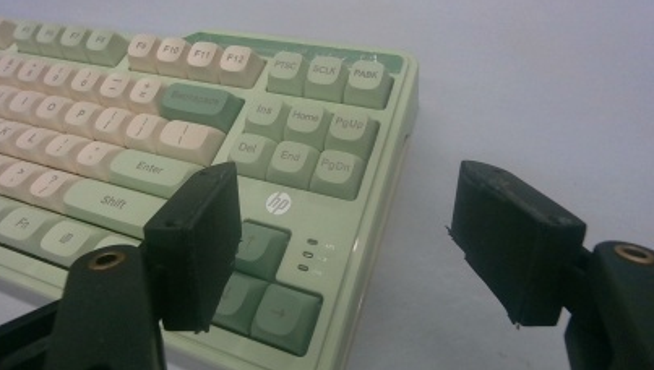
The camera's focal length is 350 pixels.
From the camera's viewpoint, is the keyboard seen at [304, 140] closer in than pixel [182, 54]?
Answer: yes
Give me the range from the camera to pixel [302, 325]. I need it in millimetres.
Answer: 109
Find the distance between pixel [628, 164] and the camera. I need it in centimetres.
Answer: 16.0
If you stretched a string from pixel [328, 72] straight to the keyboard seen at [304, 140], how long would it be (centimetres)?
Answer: 3.4
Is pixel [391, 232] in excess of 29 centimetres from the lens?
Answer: no
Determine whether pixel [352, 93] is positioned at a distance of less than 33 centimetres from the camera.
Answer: yes
